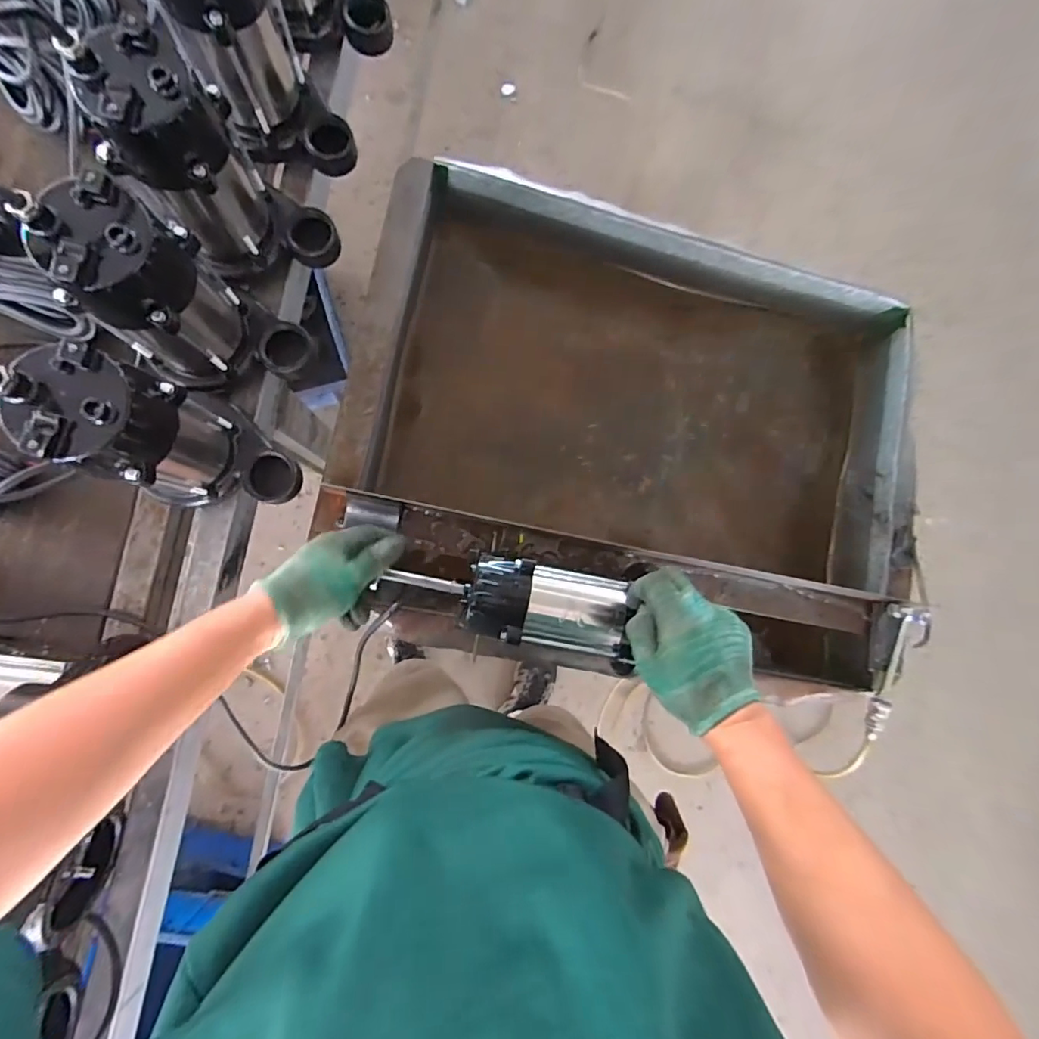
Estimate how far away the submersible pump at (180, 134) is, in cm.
47.9
